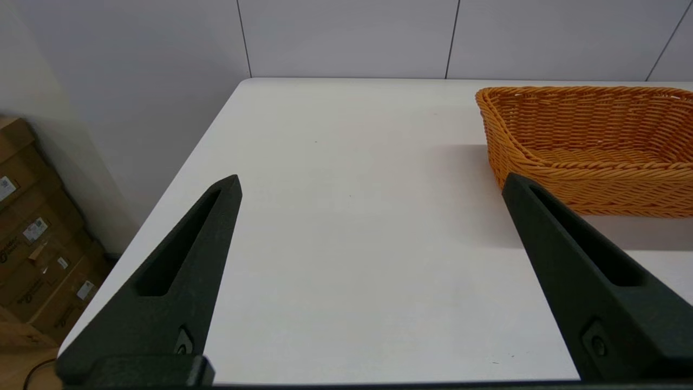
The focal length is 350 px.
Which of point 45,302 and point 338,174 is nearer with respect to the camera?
point 338,174

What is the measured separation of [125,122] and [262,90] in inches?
15.29

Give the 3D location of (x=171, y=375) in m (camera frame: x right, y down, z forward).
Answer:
(-0.030, 0.029, 0.058)

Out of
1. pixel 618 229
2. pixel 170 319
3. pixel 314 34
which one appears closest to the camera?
pixel 170 319

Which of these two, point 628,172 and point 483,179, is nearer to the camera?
point 628,172

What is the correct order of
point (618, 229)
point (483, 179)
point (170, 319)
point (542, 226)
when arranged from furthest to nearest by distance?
point (483, 179) > point (618, 229) > point (542, 226) > point (170, 319)

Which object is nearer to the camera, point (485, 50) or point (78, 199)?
point (485, 50)

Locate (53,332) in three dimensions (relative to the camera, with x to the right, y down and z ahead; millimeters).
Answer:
(-925, 413, 1075)

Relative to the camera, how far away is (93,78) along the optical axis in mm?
741

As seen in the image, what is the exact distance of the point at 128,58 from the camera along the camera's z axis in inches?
27.78

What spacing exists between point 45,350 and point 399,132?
4.393 feet

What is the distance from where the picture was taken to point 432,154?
0.512m

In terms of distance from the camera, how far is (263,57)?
0.699m

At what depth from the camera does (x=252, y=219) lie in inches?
15.82

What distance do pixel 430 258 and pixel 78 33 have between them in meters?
0.794

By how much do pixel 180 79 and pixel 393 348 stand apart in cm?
70.8

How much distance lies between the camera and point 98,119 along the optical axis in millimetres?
811

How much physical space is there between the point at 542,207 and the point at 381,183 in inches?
14.05

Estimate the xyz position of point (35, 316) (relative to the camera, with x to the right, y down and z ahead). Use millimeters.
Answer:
(-917, 339, 1004)

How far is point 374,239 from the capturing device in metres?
0.381

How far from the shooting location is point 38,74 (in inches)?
31.68

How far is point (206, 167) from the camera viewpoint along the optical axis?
1.561 ft

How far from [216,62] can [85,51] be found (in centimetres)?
26.5
